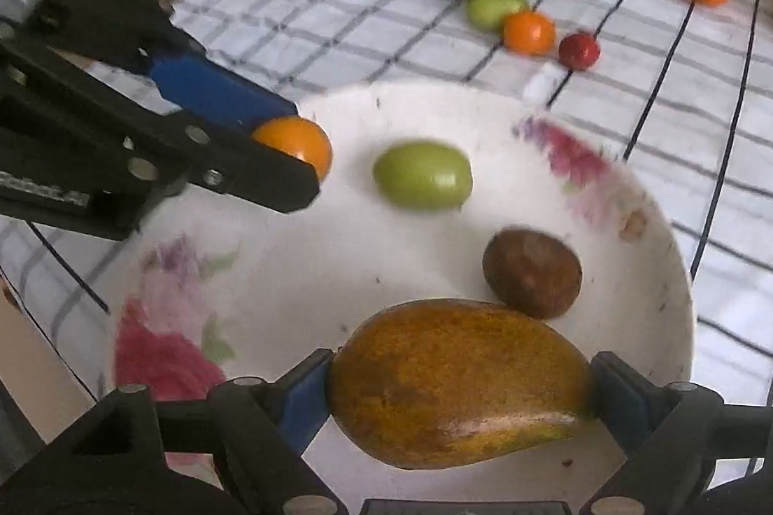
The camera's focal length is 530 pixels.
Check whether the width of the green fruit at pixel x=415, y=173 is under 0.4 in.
No.
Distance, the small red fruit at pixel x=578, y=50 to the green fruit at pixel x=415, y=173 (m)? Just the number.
0.133
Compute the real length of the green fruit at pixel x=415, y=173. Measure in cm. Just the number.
3.9
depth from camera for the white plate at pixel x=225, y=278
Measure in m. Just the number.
0.196
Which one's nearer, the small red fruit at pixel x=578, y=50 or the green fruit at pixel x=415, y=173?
green fruit
